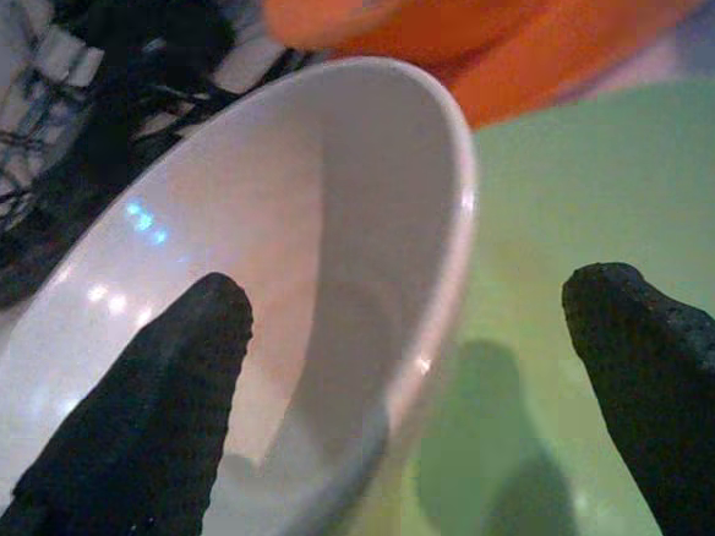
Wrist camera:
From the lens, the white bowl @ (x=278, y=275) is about 18.2 cm away.
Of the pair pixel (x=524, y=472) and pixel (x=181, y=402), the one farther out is pixel (x=524, y=472).
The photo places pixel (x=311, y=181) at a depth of 17.2 cm.
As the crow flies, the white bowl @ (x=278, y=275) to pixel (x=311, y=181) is 3.7 cm.
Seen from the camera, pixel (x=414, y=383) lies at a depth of 7.6 cm.
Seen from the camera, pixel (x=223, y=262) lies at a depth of 18.5 cm.
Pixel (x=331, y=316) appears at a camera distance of 16.4 cm.
